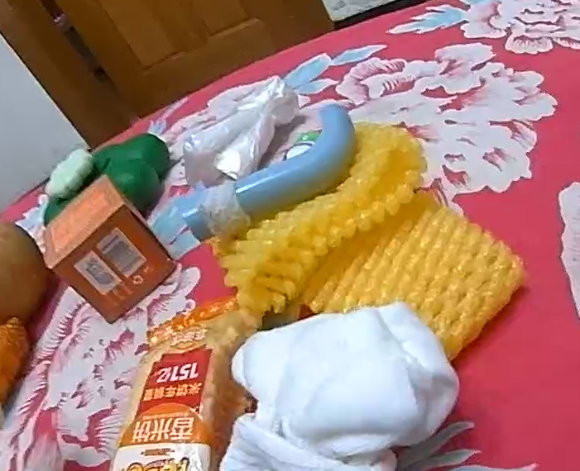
> Guess how far point column 243, row 453 is from the lens. [centimeters] Just the number.
11.0
> Between the orange snack packet near column 164, row 447 and point column 184, row 261, what's the distance? [centimeters] Just the number.
11.5
